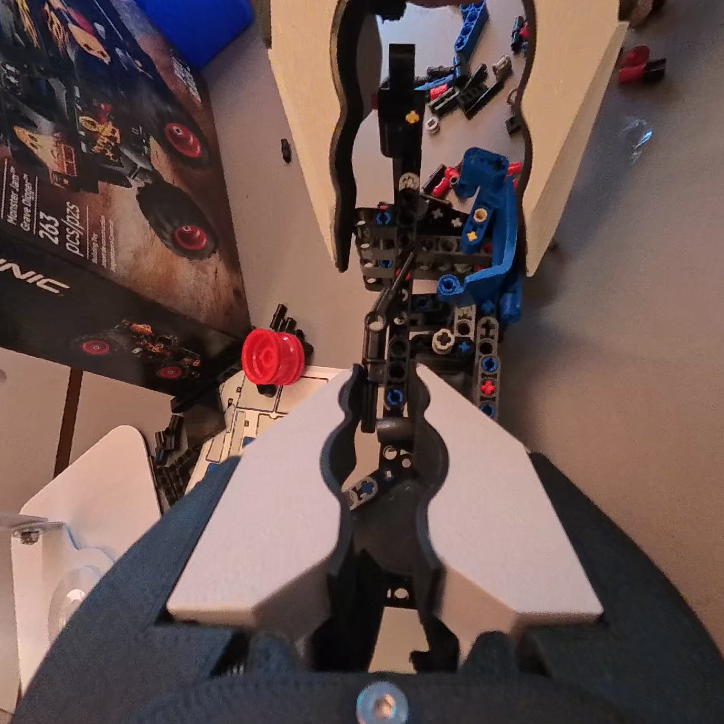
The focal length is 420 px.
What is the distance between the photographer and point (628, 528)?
0.489ft

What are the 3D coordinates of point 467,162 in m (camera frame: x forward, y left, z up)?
(0.149, -0.036, 0.065)

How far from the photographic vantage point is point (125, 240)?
0.731 ft

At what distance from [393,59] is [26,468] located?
16.44 inches

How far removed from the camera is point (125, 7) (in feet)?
1.067

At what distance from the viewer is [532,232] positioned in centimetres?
13.3

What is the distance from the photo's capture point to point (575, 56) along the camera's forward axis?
11.1 centimetres

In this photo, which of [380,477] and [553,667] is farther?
[380,477]

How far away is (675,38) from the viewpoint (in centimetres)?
20.1

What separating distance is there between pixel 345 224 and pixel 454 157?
0.121 m

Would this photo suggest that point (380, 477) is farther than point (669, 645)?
Yes

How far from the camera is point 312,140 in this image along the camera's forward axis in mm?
140

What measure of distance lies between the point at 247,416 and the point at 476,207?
17.7cm

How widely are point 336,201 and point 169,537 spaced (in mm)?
113

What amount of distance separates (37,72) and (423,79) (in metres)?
0.193

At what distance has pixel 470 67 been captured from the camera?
256 millimetres

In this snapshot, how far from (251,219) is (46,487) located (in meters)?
0.265

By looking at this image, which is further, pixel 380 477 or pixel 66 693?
pixel 380 477

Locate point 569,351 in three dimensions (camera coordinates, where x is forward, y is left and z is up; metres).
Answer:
(0.181, -0.091, 0.004)

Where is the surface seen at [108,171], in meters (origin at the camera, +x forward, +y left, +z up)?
(0.235, 0.126, 0.093)

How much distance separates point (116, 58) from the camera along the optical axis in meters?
0.287
